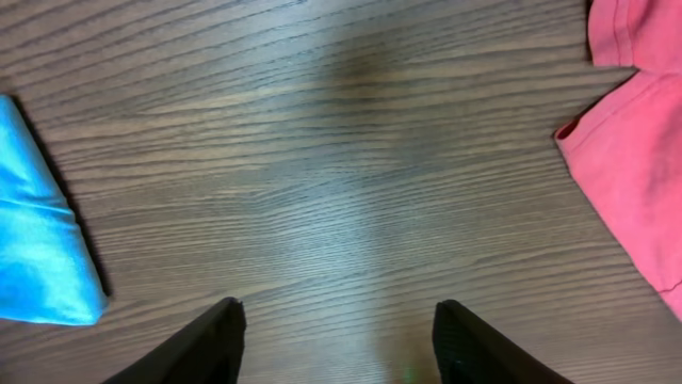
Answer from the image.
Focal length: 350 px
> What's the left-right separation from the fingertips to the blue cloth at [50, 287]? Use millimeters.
Left by 230mm
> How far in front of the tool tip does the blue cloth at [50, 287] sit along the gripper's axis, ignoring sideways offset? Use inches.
5.6in
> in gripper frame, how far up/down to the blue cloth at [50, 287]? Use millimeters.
Down by 112mm
